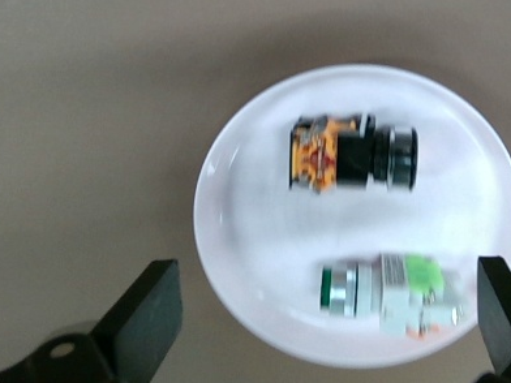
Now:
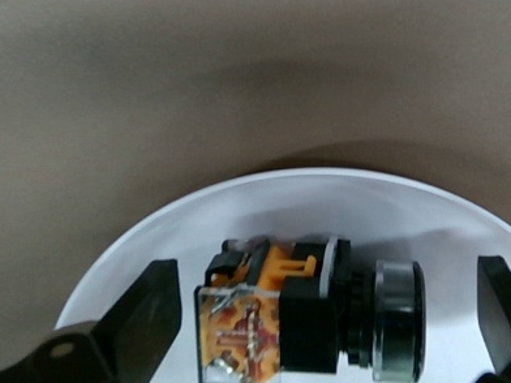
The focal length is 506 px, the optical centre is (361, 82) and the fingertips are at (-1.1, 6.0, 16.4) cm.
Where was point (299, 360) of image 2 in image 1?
[347, 173]
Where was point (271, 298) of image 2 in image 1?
[333, 137]
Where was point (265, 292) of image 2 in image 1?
[329, 134]
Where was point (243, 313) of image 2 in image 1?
[316, 146]
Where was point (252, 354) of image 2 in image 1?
[319, 171]
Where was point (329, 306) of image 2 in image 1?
[365, 143]
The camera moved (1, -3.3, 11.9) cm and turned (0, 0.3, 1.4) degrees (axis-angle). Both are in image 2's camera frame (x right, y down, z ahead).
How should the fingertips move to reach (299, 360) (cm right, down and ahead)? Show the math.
In image 1: (347, 173)
Lens distortion: small
Corrected for the turn = (347, 173) rotated by (0, -0.3, -1.4) degrees = (347, 173)
Shift in y = 173 - 360 = -187 px
Pixels from centre = 173 - 82 = 91 px
Depth = (focal length · move down - pixels from centre · move ahead) / shift = (506 · (-3.3) - 91 · 11.9) / (-187) = (-1669.8 - 1082.9) / (-187) = -2752.7 / (-187) = 14.7 cm
Right of the camera = (x - centre x) · depth / focal length = (299 - 361) · 14.7 / 506 = -1.8 cm
Down from the camera = (y - centre y) · depth / focal length = (360 - 82) · 14.7 / 506 = 8.1 cm
From the fingertips = (right, down, depth) - fingertips = (-1.8, 8.1, 14.7) - (-1.1, 6.0, 16.4) = (-0.7, 2.1, -1.7) cm
Between the fingers? no
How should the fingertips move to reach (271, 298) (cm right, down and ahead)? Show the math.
In image 1: (333, 137)
Lens distortion: small
Corrected for the turn = (333, 137) rotated by (0, -0.3, -1.4) degrees = (332, 138)
Shift in y = 138 - 298 = -160 px
Pixels from centre = 138 - 82 = 56 px
Depth = (focal length · move down - pixels from centre · move ahead) / shift = (506 · (-3.3) - 56 · 11.9) / (-160) = (-1669.8 - 666.4) / (-160) = -2336.2 / (-160) = 14.6 cm
Right of the camera = (x - centre x) · depth / focal length = (271 - 361) · 14.6 / 506 = -2.6 cm
Down from the camera = (y - centre y) · depth / focal length = (298 - 82) · 14.6 / 506 = 6.2 cm
From the fingertips = (right, down, depth) - fingertips = (-2.6, 6.2, 14.6) - (-1.1, 6.0, 16.4) = (-1.5, 0.2, -1.8) cm
Between the fingers? yes
